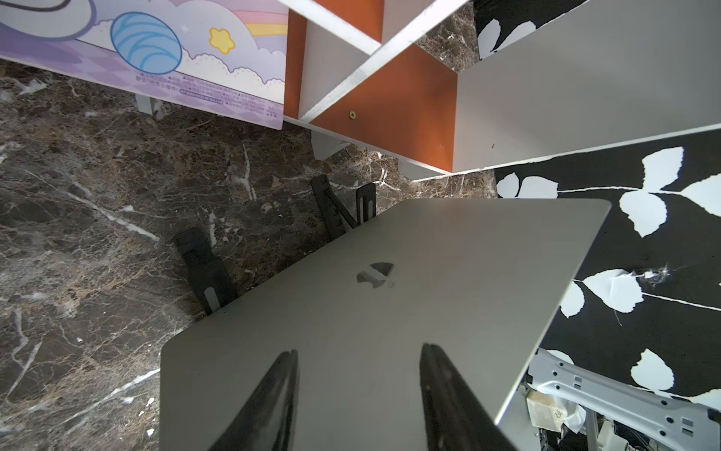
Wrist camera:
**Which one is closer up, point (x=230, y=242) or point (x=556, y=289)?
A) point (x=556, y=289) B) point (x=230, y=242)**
A

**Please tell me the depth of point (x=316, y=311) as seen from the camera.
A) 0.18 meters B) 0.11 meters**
A

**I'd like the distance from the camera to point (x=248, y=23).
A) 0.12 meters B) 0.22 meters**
B

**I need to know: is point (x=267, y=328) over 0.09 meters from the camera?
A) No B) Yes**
B

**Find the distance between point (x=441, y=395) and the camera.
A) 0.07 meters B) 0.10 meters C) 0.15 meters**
A

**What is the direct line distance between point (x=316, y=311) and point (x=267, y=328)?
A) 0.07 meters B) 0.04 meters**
B

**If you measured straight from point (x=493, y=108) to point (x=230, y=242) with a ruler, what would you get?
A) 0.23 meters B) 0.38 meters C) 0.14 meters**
B

